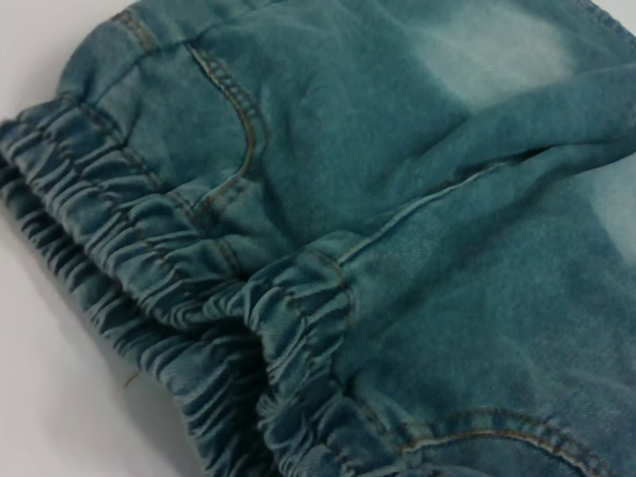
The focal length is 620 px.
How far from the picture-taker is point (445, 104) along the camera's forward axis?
1.169 ft

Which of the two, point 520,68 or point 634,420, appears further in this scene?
point 520,68

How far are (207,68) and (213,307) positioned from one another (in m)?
0.137

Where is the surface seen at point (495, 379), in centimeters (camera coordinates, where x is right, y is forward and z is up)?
(7.1, 24.9, -5.6)

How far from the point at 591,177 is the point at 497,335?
13.2 centimetres

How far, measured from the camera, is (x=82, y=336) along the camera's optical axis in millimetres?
208

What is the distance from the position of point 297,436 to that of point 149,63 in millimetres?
178

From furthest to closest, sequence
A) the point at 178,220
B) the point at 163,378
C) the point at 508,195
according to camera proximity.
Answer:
the point at 508,195
the point at 178,220
the point at 163,378

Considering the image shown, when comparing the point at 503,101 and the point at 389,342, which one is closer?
the point at 389,342

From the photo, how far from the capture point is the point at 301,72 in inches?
12.44

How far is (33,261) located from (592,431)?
0.223 meters

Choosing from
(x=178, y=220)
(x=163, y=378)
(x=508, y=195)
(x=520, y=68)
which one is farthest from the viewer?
(x=520, y=68)

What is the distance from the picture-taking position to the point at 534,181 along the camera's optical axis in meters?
0.328

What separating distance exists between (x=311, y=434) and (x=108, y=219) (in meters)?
0.105

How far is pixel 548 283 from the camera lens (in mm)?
292

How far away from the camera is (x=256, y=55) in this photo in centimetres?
31.2

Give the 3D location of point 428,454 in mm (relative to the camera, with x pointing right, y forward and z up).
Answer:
(39, 222, -77)

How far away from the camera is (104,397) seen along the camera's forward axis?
198mm

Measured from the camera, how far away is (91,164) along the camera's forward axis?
235mm

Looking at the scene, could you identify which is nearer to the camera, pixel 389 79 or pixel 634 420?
pixel 634 420

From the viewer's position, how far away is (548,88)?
0.369 m

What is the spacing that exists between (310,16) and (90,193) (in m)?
0.181

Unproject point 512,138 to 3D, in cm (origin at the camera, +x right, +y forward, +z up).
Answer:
(10.5, 33.8, 5.4)
